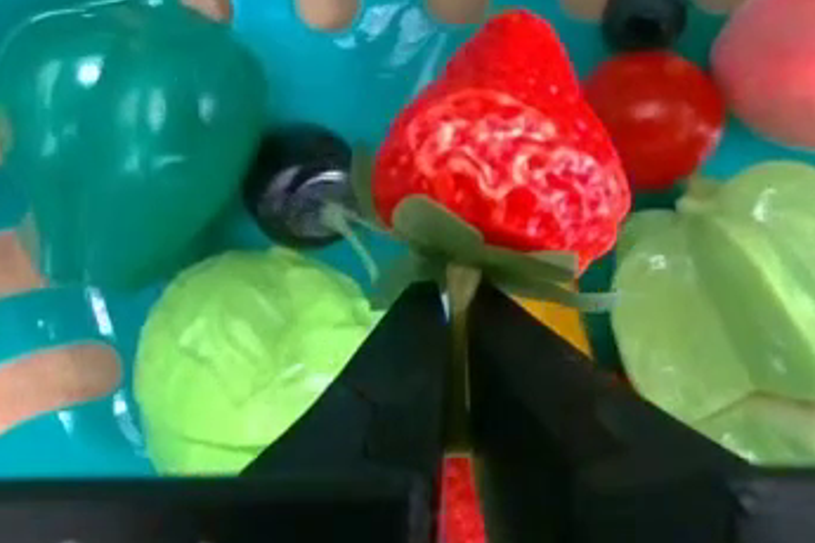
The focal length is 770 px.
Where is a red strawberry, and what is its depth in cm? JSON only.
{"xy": [499, 147], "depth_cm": 10.3}
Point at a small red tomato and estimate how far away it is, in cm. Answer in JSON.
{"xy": [657, 100], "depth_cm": 13.9}
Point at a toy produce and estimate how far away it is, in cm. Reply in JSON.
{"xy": [126, 86], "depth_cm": 12.6}
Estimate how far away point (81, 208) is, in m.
0.132
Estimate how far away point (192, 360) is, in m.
0.132
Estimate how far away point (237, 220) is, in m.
0.153
